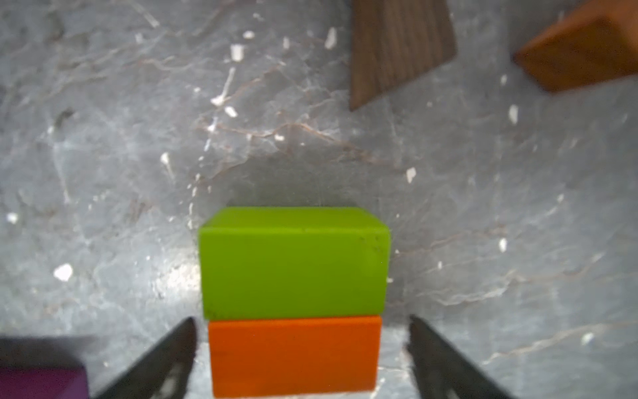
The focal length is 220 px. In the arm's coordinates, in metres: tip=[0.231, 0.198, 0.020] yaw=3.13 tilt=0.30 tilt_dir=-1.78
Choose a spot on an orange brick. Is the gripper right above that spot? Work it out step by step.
Orange brick: at (295, 356)
Going straight down, the gripper lands at: (308, 327)
Error right in the picture ≈ -0.005 m
Error up in the picture ≈ 0.005 m, after correcting for the viewing angle (in raw pixels, the point is below the landing spot)
Picture right, in the arm's axes = (cos(yaw), sin(yaw)) = (cos(3.13), sin(3.13)) = (-1.000, 0.012)
Picture up, in the arm's axes = (-sin(yaw), cos(yaw)) = (-0.012, -1.000)
Move = error right × picture right + error up × picture up = -0.005 × (-1.000, 0.012) + 0.005 × (-0.012, -1.000) = (0.005, -0.005) m
Target = tip + move = (0.231, 0.198) + (0.005, -0.005) = (0.236, 0.193) m
Length of the move = √(0.005² + (-0.005)²) = 0.007 m
Lined up (within 0.02 m)? 0.007 < 0.02, so yes
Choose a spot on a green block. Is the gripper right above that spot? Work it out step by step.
Green block: at (291, 262)
Going straight down, the gripper lands at: (308, 327)
Error right in the picture ≈ -0.006 m
Error up in the picture ≈ 0.036 m
Picture right, in the arm's axes = (cos(yaw), sin(yaw)) = (cos(3.13), sin(3.13)) = (-1.000, 0.012)
Picture up, in the arm's axes = (-sin(yaw), cos(yaw)) = (-0.012, -1.000)
Move = error right × picture right + error up × picture up = -0.006 × (-1.000, 0.012) + 0.036 × (-0.012, -1.000) = (0.006, -0.036) m
Target = tip + move = (0.231, 0.198) + (0.006, -0.036) = (0.237, 0.162) m
Length of the move = √(0.006² + (-0.036)²) = 0.036 m
Lined up (within 0.02 m)? 0.036 ≥ 0.02, so no
